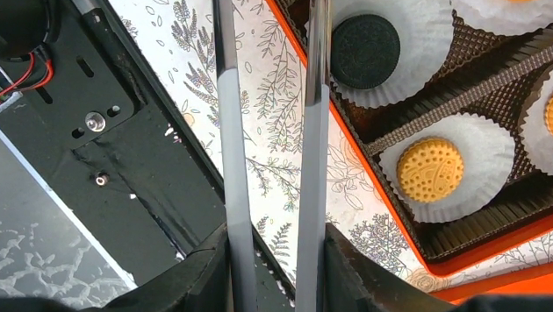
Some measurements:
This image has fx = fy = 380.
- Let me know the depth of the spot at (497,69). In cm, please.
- It's 22.9 cm away.
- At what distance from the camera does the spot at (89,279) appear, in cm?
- Estimated at 34.8 cm.
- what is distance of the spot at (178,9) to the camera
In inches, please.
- It's about 10.3 in away.
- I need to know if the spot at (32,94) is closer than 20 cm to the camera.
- no
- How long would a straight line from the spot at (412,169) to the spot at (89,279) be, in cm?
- approx 30.3 cm
